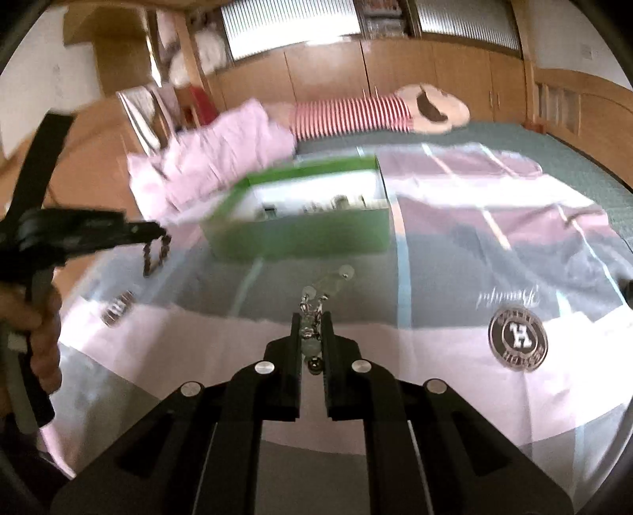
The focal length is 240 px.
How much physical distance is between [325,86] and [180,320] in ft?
3.977

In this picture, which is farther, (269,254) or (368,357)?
(269,254)

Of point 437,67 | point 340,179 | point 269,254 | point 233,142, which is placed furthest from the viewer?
point 437,67

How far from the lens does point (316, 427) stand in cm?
16.7

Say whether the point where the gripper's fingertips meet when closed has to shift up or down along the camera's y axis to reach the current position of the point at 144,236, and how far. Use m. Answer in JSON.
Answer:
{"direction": "up", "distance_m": 0.055}

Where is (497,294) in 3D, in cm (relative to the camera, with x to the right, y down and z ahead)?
(21.0, 4.3, 21.8)

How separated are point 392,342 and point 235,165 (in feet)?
2.057

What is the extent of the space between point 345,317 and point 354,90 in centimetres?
118.9

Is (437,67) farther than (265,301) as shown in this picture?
Yes

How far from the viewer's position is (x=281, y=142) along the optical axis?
70.2 centimetres

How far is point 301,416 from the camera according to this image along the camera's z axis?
6.98 inches

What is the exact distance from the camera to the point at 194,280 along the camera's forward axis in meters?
0.357

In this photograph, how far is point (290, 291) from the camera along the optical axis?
29.9 cm

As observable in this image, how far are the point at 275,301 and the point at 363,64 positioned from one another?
1221mm

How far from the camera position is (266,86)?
1018 millimetres

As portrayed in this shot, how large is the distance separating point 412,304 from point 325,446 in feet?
0.551

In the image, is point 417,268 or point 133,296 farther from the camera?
point 133,296

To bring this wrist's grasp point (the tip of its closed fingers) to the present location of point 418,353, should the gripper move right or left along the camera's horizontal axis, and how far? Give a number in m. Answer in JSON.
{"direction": "right", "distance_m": 0.097}

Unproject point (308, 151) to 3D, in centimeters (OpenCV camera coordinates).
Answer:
(-1.7, -36.6, 79.1)

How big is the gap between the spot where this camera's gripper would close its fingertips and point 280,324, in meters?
0.144

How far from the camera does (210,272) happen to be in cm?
36.3

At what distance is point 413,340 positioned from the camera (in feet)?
0.693

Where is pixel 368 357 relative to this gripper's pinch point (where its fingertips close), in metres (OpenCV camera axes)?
(0.051, 0.056, 0.081)

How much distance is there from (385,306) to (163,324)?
0.297 m

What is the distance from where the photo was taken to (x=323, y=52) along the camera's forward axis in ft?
2.913

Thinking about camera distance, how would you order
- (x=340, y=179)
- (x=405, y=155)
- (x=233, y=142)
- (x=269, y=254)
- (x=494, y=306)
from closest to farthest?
(x=494, y=306) < (x=269, y=254) < (x=340, y=179) < (x=405, y=155) < (x=233, y=142)

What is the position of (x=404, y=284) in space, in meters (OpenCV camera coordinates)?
(0.106, 0.031, 0.269)
